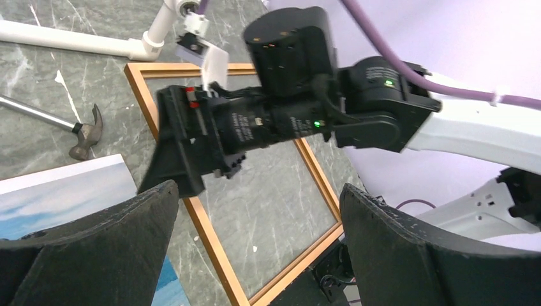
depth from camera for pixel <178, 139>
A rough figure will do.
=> 245 mm or so.
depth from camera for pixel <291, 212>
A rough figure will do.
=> 553 mm or so.
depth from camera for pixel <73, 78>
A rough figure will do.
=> 391 mm or so.
